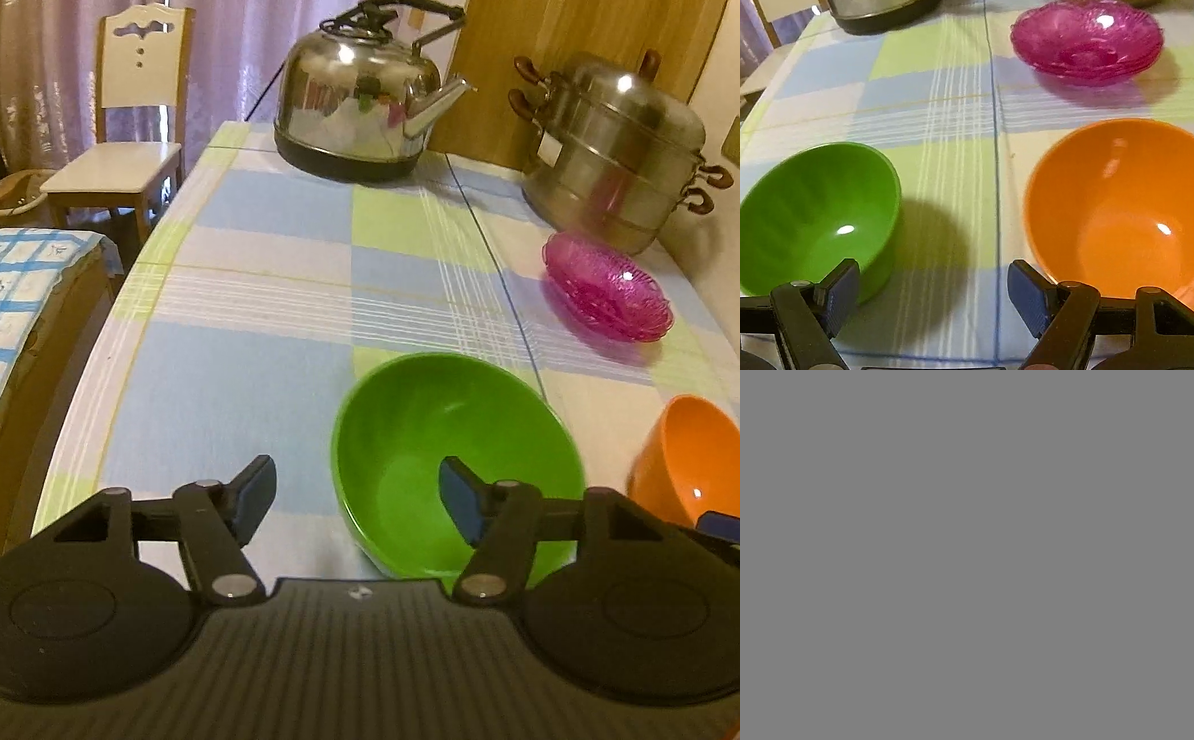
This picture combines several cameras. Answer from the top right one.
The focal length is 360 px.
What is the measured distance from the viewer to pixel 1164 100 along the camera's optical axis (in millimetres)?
367

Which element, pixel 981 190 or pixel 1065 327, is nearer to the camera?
pixel 1065 327

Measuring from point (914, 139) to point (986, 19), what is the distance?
282 millimetres

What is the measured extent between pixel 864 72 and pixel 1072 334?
53.2 cm

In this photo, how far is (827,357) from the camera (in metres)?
0.06

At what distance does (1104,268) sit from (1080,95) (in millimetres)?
217

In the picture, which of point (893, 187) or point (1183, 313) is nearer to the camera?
point (1183, 313)

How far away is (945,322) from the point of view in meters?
0.27

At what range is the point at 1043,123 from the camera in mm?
382

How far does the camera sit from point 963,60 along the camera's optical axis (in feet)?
1.63

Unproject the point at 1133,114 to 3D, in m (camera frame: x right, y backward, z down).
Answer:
(0.180, -0.364, -0.074)

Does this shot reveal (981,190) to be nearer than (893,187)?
No

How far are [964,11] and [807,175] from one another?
44.0cm

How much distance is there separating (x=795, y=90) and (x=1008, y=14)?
0.37 metres

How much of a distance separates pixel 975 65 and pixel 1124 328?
446 millimetres

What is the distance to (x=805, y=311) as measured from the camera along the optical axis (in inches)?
3.02

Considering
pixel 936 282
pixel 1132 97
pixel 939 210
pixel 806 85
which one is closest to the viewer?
pixel 936 282

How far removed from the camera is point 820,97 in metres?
0.51

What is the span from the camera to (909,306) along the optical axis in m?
0.28

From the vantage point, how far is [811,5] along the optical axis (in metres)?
1.46

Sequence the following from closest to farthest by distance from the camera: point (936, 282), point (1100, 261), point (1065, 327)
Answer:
point (1065, 327) → point (1100, 261) → point (936, 282)

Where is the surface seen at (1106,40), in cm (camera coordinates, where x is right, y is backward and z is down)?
(18.3, -42.6, -18.3)

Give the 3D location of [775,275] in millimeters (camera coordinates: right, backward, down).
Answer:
(-163, -279, 78)
